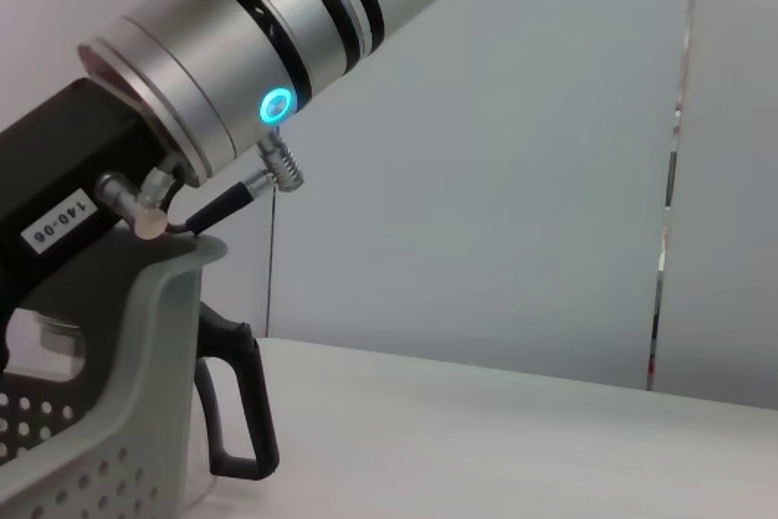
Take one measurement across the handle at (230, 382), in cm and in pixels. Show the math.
Physical span ≈ 10.0 cm
Opposite edges: (218, 315), (248, 479)
Apparent span = sqrt((248 - 218)^2 + (479 - 315)^2) = 167 px
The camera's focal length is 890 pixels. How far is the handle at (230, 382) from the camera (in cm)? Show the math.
Depth = focal length * physical span / apparent span = 890 * 10.0 / 167 = 53.3 cm
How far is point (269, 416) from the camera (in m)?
0.53
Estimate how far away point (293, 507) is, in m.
0.54
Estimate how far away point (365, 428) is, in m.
0.67
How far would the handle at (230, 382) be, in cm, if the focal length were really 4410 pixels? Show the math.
Depth = focal length * physical span / apparent span = 4410 * 10.0 / 167 = 264.1 cm
